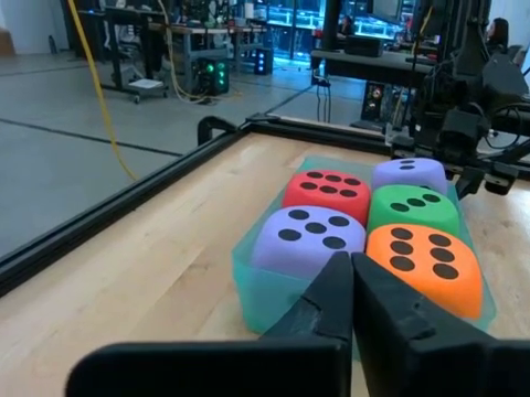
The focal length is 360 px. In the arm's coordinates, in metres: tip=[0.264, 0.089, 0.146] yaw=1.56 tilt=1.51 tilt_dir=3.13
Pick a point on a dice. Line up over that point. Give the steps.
Dice: pixel (424, 259)
Where the gripper would land: below the picture
Error right in the picture ≈ 0.073 m
Error up in the picture ≈ 0.124 m
Picture right, in the arm's axes = (cos(yaw), sin(yaw)) = (cos(1.56), sin(1.56)) = (0.011, 1.000)
Picture up, in the arm's axes = (-sin(yaw), cos(yaw)) = (-1.000, 0.011)
Move = error right · picture right + error up · picture up = 0.073 · (0.011, 1.000) + 0.124 · (-1.000, 0.011) = (-0.123, 0.074) m
Goal = tip + move = (0.264, 0.089) + (-0.123, 0.074) = (0.141, 0.163) m
Length of the move = √((-0.123)² + 0.074²) = 0.144 m
Lined up before moving (within 0.02 m)? 0.144 ≥ 0.02, so no
